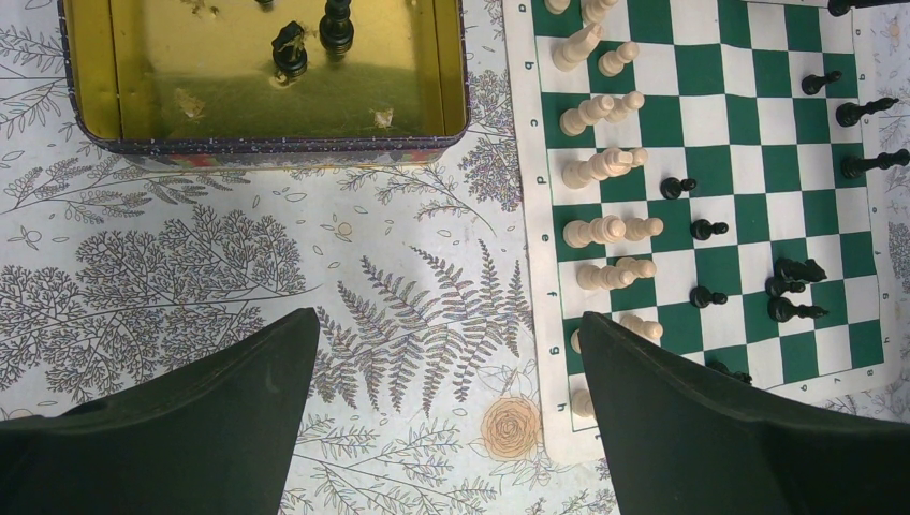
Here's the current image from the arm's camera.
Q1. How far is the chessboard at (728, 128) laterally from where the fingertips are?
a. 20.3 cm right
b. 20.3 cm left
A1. a. 20.3 cm right

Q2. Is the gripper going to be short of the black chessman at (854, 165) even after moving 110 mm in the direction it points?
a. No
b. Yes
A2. b. Yes

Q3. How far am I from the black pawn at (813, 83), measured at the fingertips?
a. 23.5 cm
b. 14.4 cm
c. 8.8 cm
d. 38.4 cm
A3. d. 38.4 cm

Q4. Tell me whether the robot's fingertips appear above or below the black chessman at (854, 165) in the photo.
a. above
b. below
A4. b. below

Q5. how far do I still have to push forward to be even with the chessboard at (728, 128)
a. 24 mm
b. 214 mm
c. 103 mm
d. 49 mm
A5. b. 214 mm

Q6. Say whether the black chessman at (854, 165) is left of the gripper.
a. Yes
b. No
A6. b. No

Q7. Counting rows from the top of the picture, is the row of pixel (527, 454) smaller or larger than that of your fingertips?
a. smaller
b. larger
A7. b. larger

